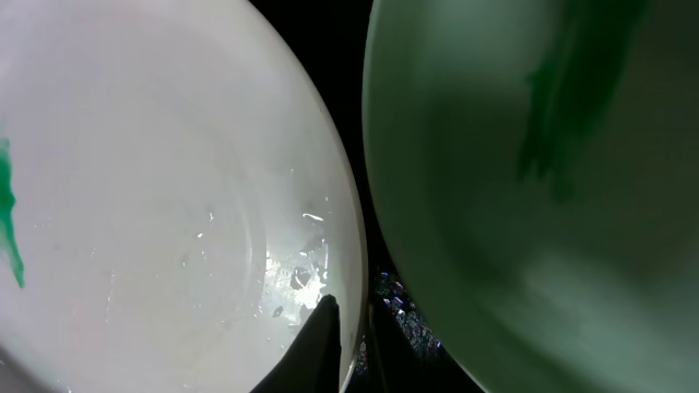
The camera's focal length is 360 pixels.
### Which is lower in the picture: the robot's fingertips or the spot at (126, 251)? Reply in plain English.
In the picture, the robot's fingertips appear lower than the spot at (126, 251).

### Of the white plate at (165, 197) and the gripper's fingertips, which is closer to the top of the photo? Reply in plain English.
The white plate at (165, 197) is nearer the top of the photo than the gripper's fingertips.

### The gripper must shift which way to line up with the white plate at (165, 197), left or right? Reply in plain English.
Left for the white plate at (165, 197).

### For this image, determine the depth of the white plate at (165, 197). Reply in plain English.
About 11.1 cm from the camera.

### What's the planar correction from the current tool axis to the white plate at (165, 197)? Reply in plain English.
It's 5.7 cm left and 2.4 cm up.

